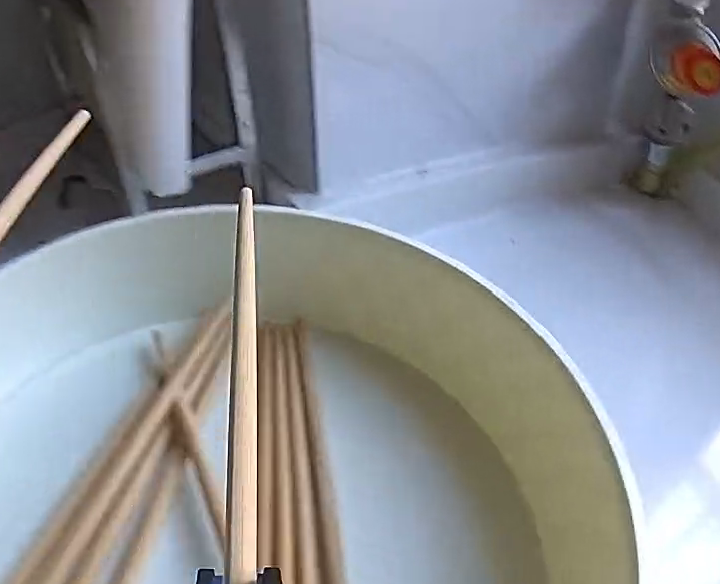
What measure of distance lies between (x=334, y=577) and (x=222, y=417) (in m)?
0.09

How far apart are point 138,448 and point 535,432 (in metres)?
0.15

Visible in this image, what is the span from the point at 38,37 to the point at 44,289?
300 mm

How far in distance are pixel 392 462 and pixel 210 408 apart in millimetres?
79

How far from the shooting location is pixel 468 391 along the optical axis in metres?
0.25

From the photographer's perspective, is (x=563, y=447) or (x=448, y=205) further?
(x=448, y=205)

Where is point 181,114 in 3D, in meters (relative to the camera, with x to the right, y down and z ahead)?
(-0.078, -0.085, 0.271)

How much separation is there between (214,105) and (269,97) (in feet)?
0.12

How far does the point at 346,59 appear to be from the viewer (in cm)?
30.7

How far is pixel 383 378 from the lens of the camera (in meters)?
0.27

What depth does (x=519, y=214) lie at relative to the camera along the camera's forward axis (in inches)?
16.42

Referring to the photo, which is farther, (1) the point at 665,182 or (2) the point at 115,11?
(1) the point at 665,182

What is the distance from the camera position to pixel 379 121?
342mm

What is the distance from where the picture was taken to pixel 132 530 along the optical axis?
204mm

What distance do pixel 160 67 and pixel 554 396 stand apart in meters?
0.21

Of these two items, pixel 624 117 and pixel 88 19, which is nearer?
pixel 88 19

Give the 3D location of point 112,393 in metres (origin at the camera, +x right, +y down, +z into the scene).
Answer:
(-0.109, 0.043, 0.255)

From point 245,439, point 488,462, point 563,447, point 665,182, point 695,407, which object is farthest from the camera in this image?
point 665,182

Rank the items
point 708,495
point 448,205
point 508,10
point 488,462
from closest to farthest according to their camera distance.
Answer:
1. point 488,462
2. point 708,495
3. point 508,10
4. point 448,205

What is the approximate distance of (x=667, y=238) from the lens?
1.372ft

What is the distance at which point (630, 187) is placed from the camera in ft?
1.53

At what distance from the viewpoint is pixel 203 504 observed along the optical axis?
0.707 ft

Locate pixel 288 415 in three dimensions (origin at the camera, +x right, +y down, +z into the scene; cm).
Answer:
(-2.9, 5.0, 24.6)
